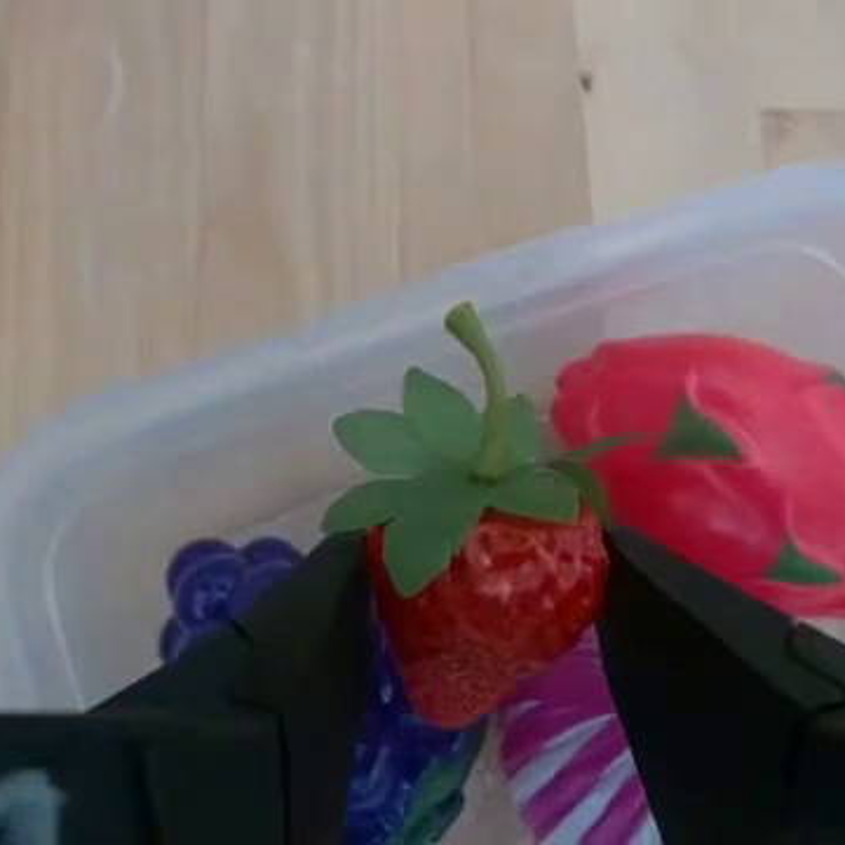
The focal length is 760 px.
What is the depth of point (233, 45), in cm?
18.3
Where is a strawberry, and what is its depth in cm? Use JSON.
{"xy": [489, 576], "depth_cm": 8.1}
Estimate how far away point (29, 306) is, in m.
0.165
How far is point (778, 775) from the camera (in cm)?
6.1
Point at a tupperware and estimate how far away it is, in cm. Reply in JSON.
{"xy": [76, 508], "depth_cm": 15.7}
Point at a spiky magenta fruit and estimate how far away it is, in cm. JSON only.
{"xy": [745, 480], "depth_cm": 12.3}
